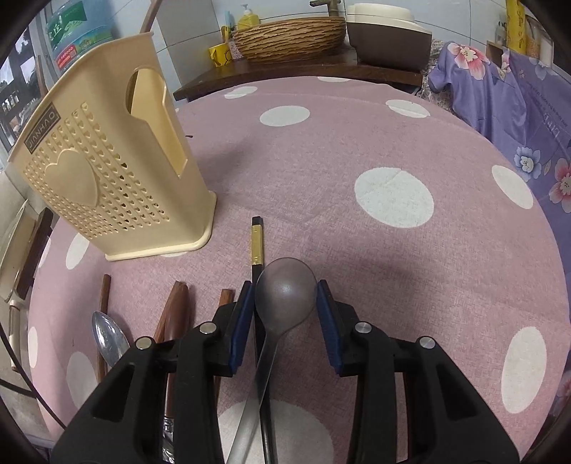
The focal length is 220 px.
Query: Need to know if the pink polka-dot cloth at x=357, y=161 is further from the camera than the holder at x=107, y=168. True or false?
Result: true
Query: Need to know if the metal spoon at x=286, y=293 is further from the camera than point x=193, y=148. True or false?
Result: false
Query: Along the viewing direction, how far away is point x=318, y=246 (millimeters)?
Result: 146 mm
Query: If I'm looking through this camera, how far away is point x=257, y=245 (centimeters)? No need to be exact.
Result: 15 cm
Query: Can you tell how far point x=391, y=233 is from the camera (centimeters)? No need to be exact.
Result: 14 cm
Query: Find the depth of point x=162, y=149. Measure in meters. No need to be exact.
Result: 0.11 m
